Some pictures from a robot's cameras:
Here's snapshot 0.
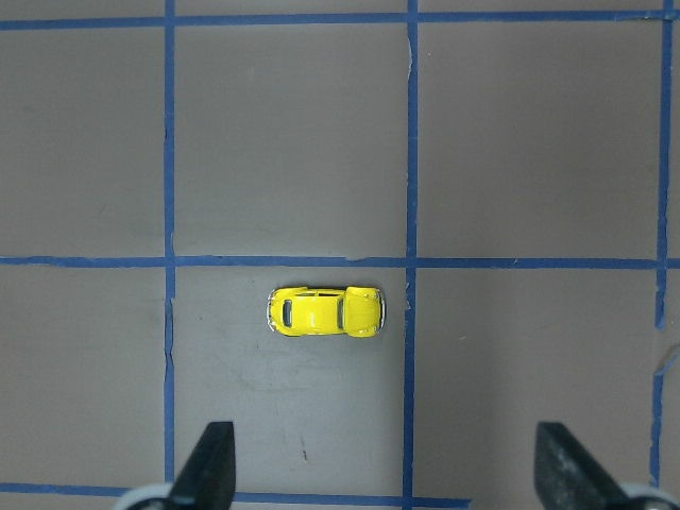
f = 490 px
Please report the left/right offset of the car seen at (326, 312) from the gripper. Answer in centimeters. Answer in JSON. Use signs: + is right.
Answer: {"right_cm": -2.8}
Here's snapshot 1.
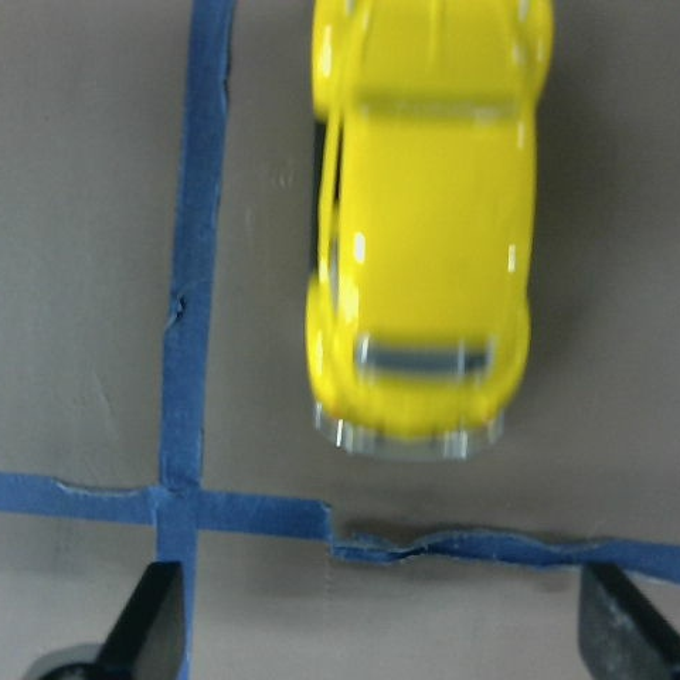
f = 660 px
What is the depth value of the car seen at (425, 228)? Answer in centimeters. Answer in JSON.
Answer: {"value_cm": 12.2}
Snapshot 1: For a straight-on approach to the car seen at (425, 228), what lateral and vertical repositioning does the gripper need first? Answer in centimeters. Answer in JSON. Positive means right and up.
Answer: {"right_cm": 0.6, "up_cm": 8.2}
